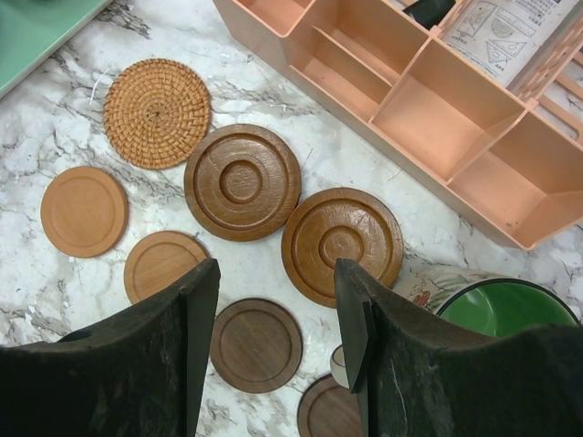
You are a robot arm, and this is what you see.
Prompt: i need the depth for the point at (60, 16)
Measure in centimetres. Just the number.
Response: 35.6

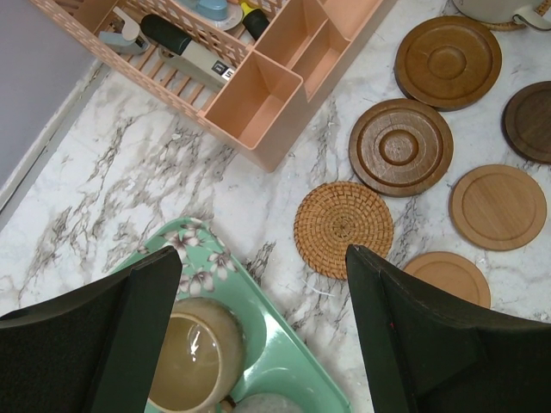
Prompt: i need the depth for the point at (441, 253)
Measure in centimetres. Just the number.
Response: 34.5

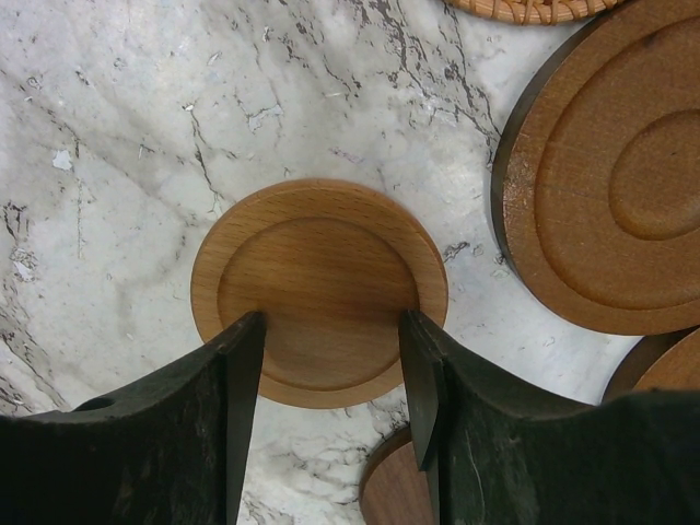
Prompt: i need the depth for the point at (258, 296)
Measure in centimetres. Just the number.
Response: 14.9

